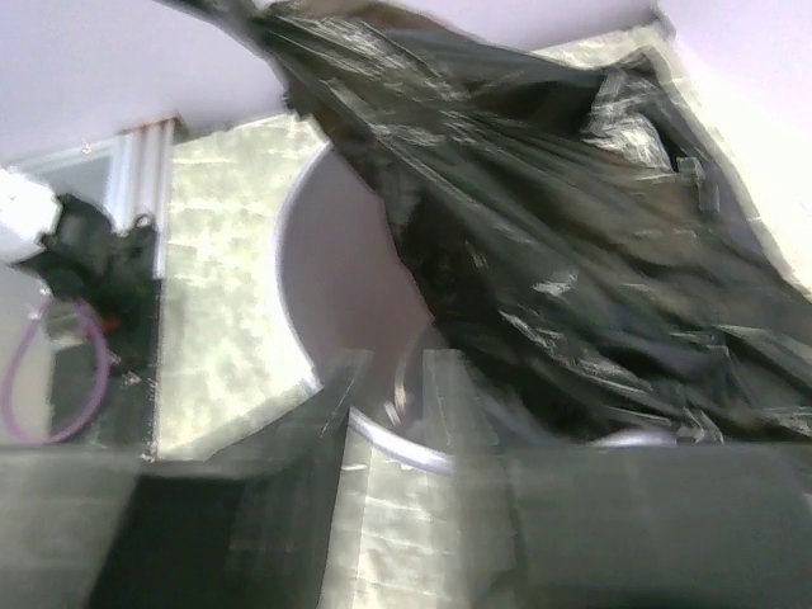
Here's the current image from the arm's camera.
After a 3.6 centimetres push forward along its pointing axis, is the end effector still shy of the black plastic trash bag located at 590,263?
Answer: Yep
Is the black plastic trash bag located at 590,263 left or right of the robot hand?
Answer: right
